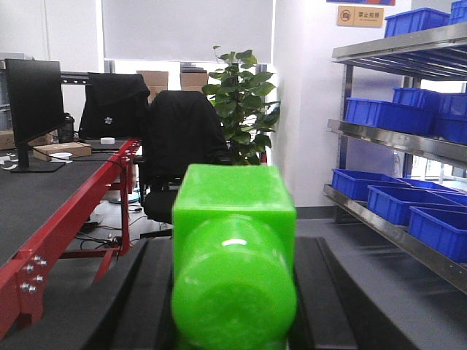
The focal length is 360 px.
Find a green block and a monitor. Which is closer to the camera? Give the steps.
Green block: pixel (233, 292), depth ~ 7.9 cm
Monitor: pixel (33, 103), depth ~ 144.7 cm
Comparison: 7.9 < 144.7
Closer to the camera: green block
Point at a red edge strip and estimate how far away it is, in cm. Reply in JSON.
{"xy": [66, 219], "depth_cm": 103.6}
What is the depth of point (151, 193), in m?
2.444
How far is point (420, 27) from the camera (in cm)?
192.8
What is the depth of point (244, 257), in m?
0.079
